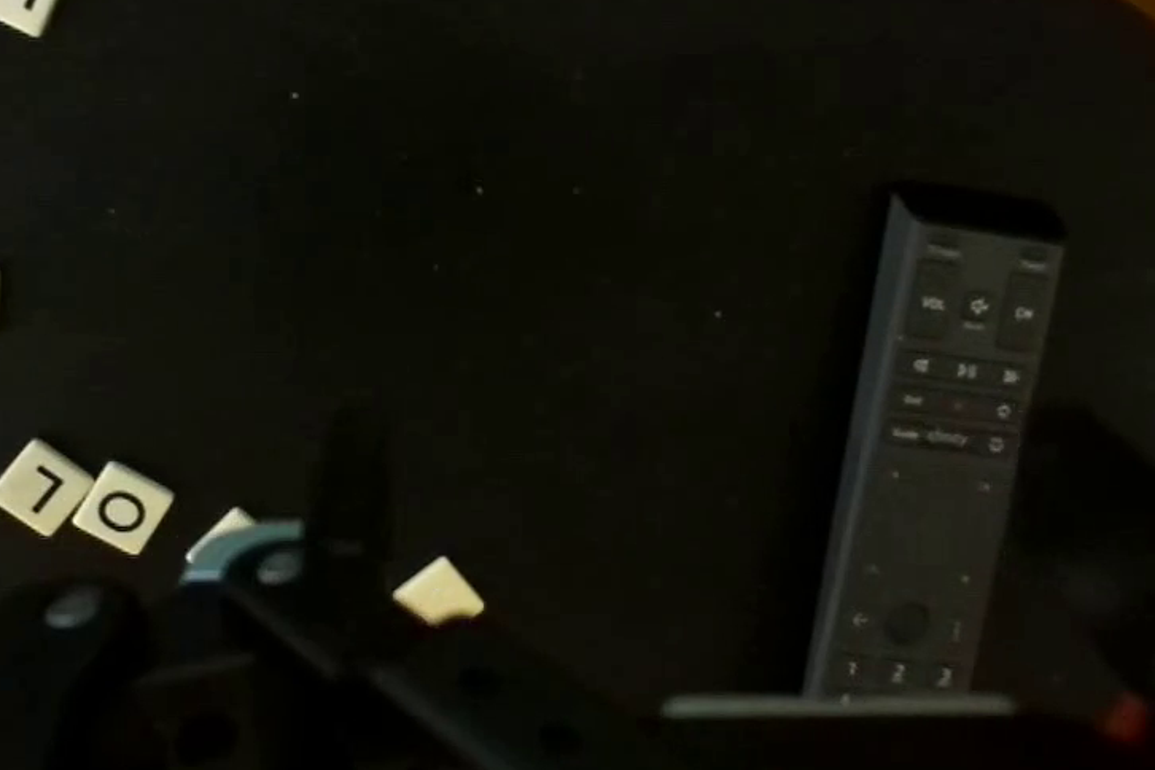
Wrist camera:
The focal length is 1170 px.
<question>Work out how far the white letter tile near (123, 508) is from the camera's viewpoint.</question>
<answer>roughly 11.9 inches</answer>
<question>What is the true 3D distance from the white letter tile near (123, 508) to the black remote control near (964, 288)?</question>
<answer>roughly 8.9 inches</answer>
